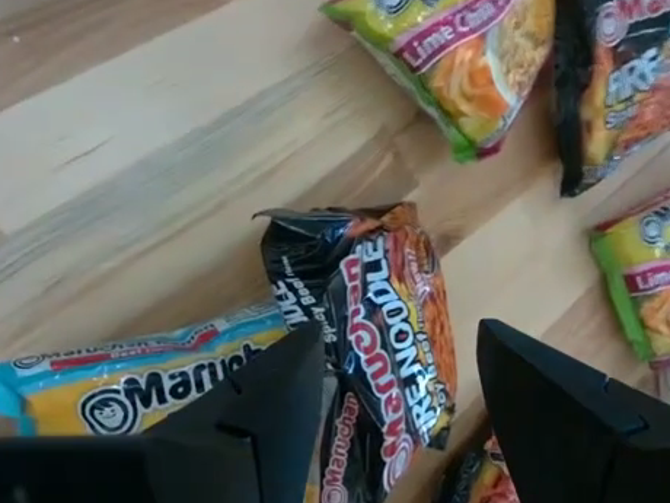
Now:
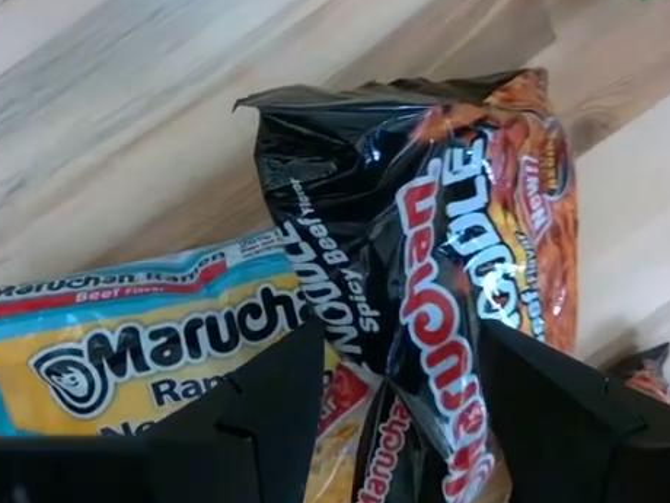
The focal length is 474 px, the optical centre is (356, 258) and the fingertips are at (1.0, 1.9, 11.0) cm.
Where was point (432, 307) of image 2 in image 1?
[364, 332]
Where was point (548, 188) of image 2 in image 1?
[424, 270]
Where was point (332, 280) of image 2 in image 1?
[306, 315]
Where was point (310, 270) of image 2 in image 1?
[293, 309]
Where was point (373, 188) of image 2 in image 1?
[327, 261]
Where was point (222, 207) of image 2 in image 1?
[204, 296]
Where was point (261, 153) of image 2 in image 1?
[265, 243]
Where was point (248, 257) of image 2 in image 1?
[233, 324]
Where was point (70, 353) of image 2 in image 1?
[111, 392]
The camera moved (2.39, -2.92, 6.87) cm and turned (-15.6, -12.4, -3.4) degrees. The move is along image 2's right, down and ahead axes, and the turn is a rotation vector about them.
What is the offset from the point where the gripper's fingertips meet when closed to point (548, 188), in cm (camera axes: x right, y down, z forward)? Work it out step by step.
Same point in image 1: (424, 270)
Lens distortion: small
With the camera's turn undone = (424, 270) rotated by (15.6, 12.4, 3.4) degrees = (541, 143)
Disparity in y = 143 - 188 = -45 px
Pixels from centre = 143 - 258 = -115 px
Depth = (focal length * move down - pixels from centre * move ahead) / disparity = (474 * (-2.92) - (-115) * 6.87) / (-45) = (-1384.08 - (-790.05)) / (-45) = -594.03 / (-45) = 13.2 cm
Right of the camera = (x - centre x) * depth / focal length = (548 - 356) * 13.2 / 474 = 5.3 cm
Down from the camera = (y - centre y) * depth / focal length = (188 - 258) * 13.2 / 474 = -1.9 cm
Offset = (right, down, depth) - fingertips = (5.3, -1.9, 13.2) - (1.0, 1.9, 11.0) = (4.3, -3.8, 2.2) cm
Between the fingers? no
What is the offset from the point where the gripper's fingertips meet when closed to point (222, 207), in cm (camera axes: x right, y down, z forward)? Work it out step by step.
Same point in image 1: (204, 296)
Lens distortion: small
With the camera's turn undone = (204, 296) rotated by (15.6, 12.4, 3.4) degrees = (312, 161)
Disparity in x = 312 - 222 = 90 px
Pixels from centre = 312 - 356 = -44 px
Depth = (focal length * move right - pixels from centre * move ahead) / disparity = (474 * 2.39 - (-44) * 6.87) / 90 = (1132.86 - (-302.28)) / 90 = 1435.14 / 90 = 15.9 cm
Right of the camera = (x - centre x) * depth / focal length = (222 - 356) * 15.9 / 474 = -4.5 cm
Down from the camera = (y - centre y) * depth / focal length = (207 - 258) * 15.9 / 474 = -1.7 cm
Offset = (right, down, depth) - fingertips = (-4.5, -1.7, 15.9) - (1.0, 1.9, 11.0) = (-5.5, -3.6, 4.9) cm
Between the fingers? no
